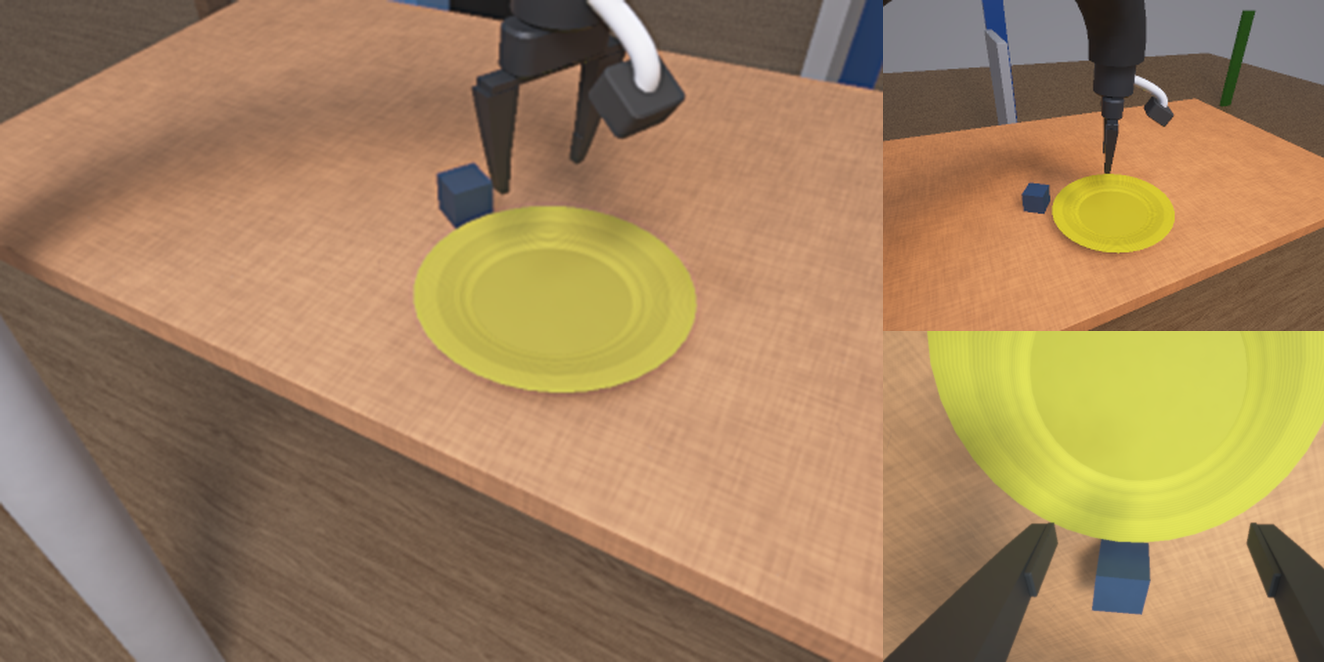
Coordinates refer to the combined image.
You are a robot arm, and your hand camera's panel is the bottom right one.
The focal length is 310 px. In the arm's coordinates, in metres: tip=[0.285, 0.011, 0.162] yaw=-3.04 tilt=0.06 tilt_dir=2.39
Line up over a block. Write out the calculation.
Block: pixel (1122, 577)
Going straight down, the gripper lands at: (1145, 417)
Error right in the picture ≈ -0.018 m
Error up in the picture ≈ -0.106 m
Picture right, in the arm's axes = (cos(yaw), sin(yaw)) = (cos(-3.04), sin(-3.04)) = (-0.995, -0.101)
Picture up, in the arm's axes = (-sin(yaw), cos(yaw)) = (0.101, -0.995)
Move = error right * picture right + error up * picture up = -0.018 * (-0.995, -0.101) + (-0.106) * (0.101, -0.995) = (0.007, 0.107) m
New position = tip + move = (0.285, 0.011) + (0.007, 0.107) = (0.292, 0.118) m
Distance to move = sqrt(0.007^2 + 0.107^2) = 0.107 m
Lined up already (within 0.02 m)? 0.107 >= 0.02, so no
